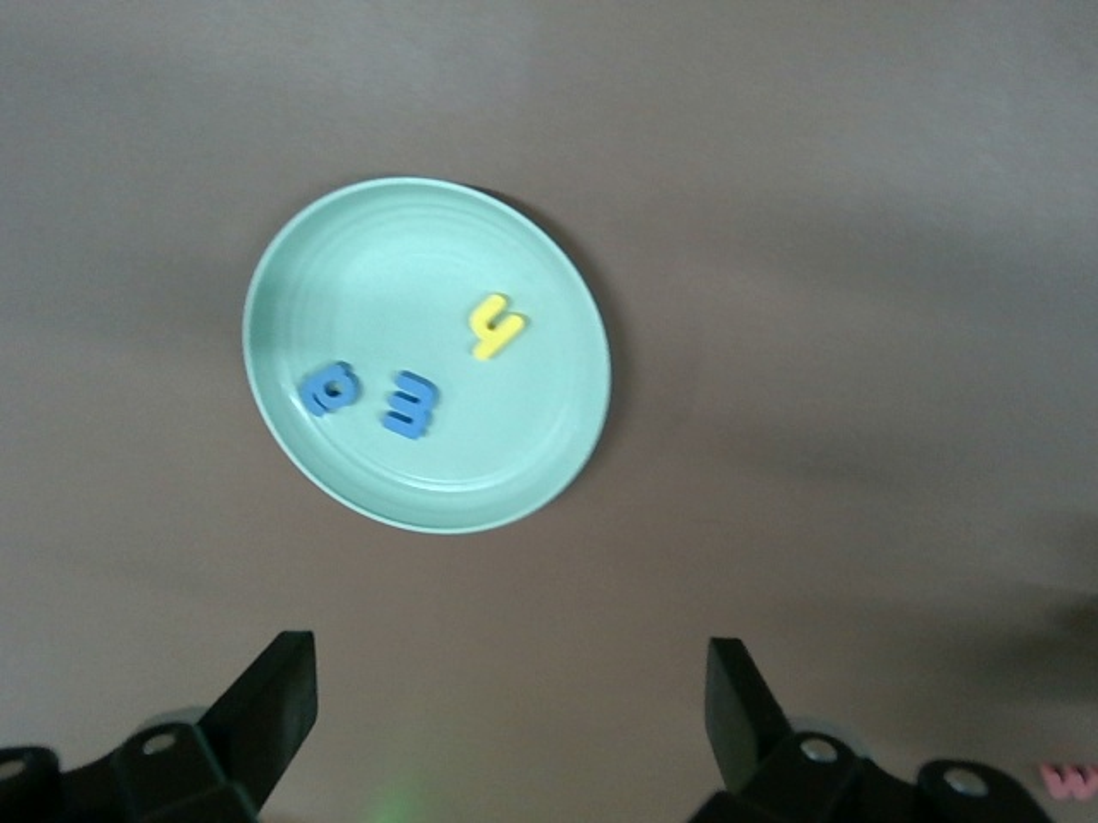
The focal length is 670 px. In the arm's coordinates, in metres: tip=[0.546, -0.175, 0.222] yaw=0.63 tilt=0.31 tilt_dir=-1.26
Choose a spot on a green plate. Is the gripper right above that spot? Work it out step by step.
Green plate: pixel (309, 259)
Where the gripper would land: (573, 386)
Error right in the image: about -0.140 m
Error up in the image: about 0.068 m
Image right, in the arm's axes = (cos(yaw), sin(yaw)) = (cos(0.63), sin(0.63)) = (0.808, 0.589)
Image up, in the arm's axes = (-sin(yaw), cos(yaw)) = (-0.589, 0.808)
Move = error right * image right + error up * image up = -0.140 * (0.808, 0.589) + 0.068 * (-0.589, 0.808) = (-0.153, -0.028) m
New position = tip + move = (0.546, -0.175) + (-0.153, -0.028) = (0.393, -0.203) m
Length of the move = sqrt((-0.153)^2 + (-0.028)^2) = 0.156 m
Lined up (within 0.02 m)? 0.156 >= 0.02, so no
